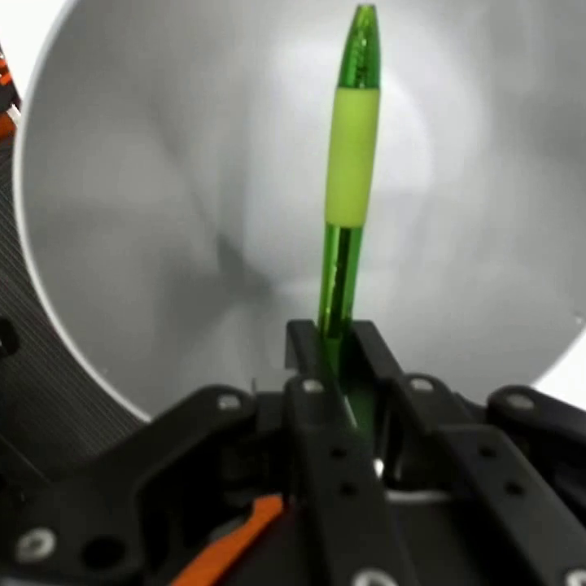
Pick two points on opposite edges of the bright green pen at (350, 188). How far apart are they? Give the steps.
Physical size: about 1.1 cm
Edge pixels: (326, 186), (370, 191)
Size in pixels = sqrt((370 - 326)^2 + (191 - 186)^2) = 44 px
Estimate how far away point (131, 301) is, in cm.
20.9
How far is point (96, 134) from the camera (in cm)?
17.9
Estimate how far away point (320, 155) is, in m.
0.23
